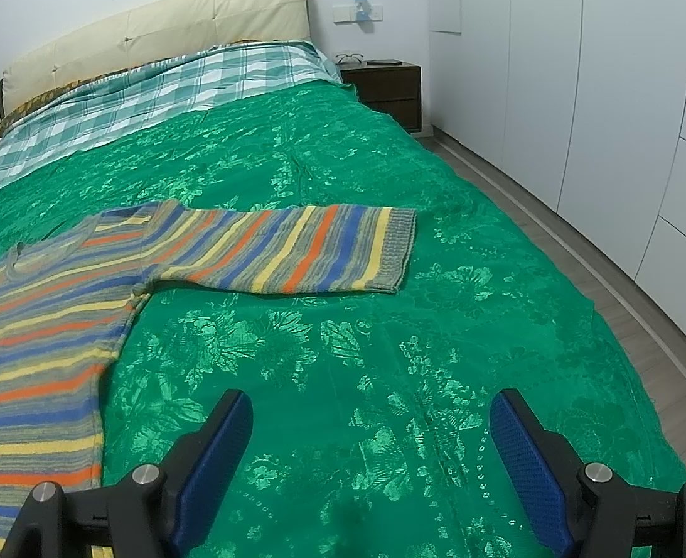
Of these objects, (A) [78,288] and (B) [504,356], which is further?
(A) [78,288]

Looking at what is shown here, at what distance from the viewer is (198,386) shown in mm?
236

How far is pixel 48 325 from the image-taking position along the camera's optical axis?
0.976 ft

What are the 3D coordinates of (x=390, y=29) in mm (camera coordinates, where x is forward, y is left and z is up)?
(1744, -228, 1328)

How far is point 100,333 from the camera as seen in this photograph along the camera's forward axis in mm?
282

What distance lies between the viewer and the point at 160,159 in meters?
0.68

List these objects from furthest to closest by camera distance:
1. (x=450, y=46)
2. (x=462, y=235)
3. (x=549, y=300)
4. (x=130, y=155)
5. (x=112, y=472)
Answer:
(x=450, y=46)
(x=130, y=155)
(x=462, y=235)
(x=549, y=300)
(x=112, y=472)

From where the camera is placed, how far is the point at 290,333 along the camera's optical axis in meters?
0.27

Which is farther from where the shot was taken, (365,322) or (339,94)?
(339,94)

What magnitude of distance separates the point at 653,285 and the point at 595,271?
9.86 inches

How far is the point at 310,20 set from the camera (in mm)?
1640

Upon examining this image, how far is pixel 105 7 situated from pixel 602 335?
2.19 meters

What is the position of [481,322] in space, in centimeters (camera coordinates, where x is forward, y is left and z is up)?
(24.8, -9.2, -2.9)

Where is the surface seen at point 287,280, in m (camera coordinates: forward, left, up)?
(0.311, 0.045, -0.001)

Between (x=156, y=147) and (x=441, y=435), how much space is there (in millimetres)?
831

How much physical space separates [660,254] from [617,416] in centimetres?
88.7

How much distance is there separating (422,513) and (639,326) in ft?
3.41

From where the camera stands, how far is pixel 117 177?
25.23 inches

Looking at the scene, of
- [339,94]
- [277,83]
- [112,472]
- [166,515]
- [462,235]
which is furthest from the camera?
[277,83]

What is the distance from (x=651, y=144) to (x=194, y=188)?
3.330ft

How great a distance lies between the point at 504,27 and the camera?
3.785 ft

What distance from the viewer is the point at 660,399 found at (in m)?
0.65

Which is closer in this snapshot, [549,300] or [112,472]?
[112,472]
